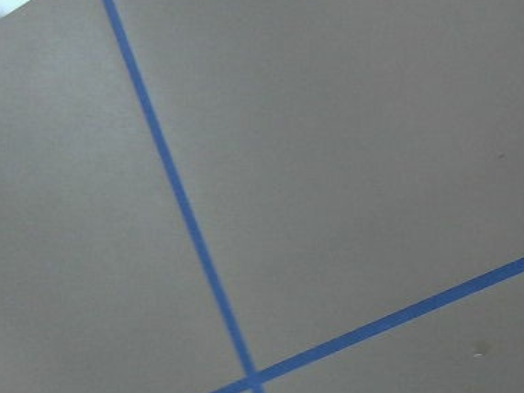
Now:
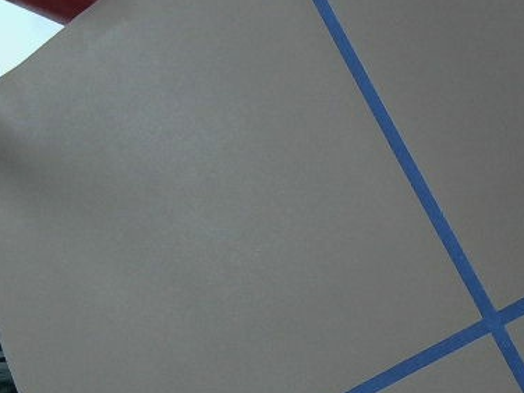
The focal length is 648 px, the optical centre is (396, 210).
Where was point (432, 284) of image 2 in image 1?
[208, 343]
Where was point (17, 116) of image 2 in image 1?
out of view
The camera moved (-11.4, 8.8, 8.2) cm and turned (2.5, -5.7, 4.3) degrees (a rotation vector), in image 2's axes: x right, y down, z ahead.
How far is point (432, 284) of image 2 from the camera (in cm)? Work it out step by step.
In image 1: (208, 343)
Lens distortion: small
Corrected for the turn = (208, 343) rotated by (-2.5, 5.7, -4.3) degrees = (286, 381)
Disparity in x = 286 - 432 = -146 px
Pixels from centre = 286 - 396 = -110 px
Depth = (focal length * move right - pixels from centre * move ahead) / disparity = (648 * (-11.4) - (-110) * 8.2) / (-146) = (-7387.2 - (-902)) / (-146) = -6485.2 / (-146) = 44.4 cm
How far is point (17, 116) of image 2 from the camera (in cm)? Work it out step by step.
In image 1: out of view, so can't triangulate
Depth: about 57.5 cm
